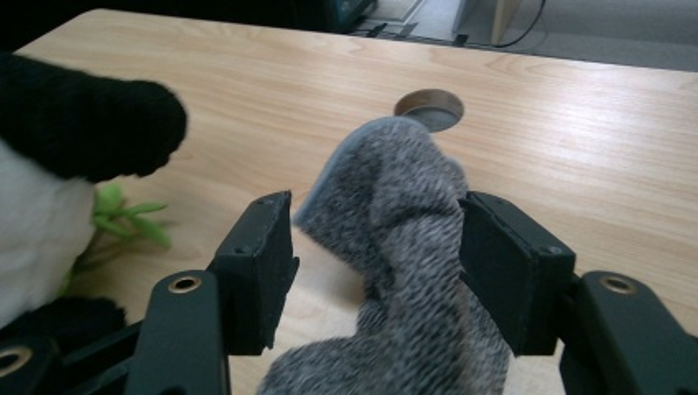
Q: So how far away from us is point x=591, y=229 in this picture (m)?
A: 0.181
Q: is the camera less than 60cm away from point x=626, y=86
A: yes
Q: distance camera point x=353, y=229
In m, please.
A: 0.152
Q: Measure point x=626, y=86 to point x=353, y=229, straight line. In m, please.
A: 0.225
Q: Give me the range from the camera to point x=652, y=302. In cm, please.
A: 6.2
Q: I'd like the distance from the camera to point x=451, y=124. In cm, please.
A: 25.3
